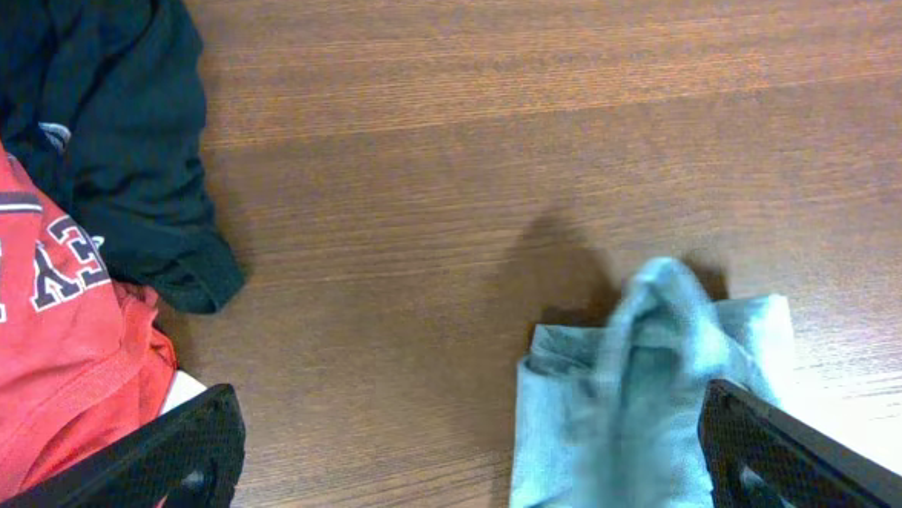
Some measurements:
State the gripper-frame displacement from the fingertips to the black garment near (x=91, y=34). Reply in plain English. 22.4 cm left, 5.0 cm up and 23.8 cm forward from the fingertips.
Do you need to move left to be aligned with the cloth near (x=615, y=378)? no
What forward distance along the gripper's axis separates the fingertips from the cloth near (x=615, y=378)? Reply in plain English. 20.1 cm.
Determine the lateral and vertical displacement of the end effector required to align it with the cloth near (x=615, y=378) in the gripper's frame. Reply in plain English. To center the cloth near (x=615, y=378) on the tool axis, the gripper moves 10.1 cm right and 17.6 cm down.
